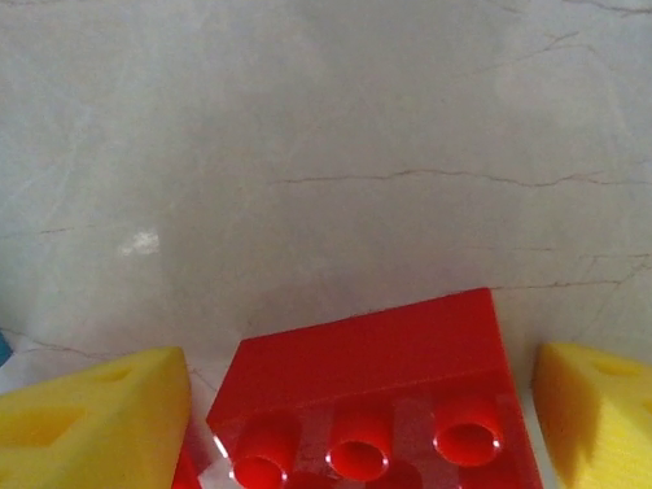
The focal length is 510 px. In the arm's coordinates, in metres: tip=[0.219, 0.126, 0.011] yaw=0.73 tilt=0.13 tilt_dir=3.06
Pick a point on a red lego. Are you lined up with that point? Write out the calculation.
Red lego: at (393, 398)
Where the gripper would land: (359, 371)
Offset right in the image ~ 0.007 m
Offset up in the image ~ 0.009 m, ignoring height (the point only appears below the landing spot because of the viewpoint)
Image right, in the arm's axes = (cos(yaw), sin(yaw)) = (cos(0.73), sin(0.73)) = (0.745, 0.667)
Image up, in the arm's axes = (-sin(yaw), cos(yaw)) = (-0.667, 0.745)
Move = offset right * image right + offset up * image up = 0.007 * (0.745, 0.667) + 0.009 * (-0.667, 0.745) = (-0.001, 0.011) m
Target = tip + move = (0.219, 0.126) + (-0.001, 0.011) = (0.218, 0.137) m
Distance to move = sqrt((-0.001)**2 + 0.011**2) = 0.011 m
Lined up (within 0.02 m)? 0.011 < 0.02, so yes
